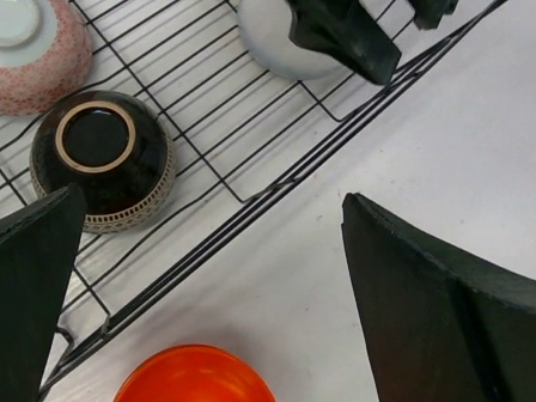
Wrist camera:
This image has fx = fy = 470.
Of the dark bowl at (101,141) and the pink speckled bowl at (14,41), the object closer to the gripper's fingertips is the dark bowl.
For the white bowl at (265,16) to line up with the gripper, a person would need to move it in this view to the left.
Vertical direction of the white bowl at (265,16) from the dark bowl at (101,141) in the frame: up
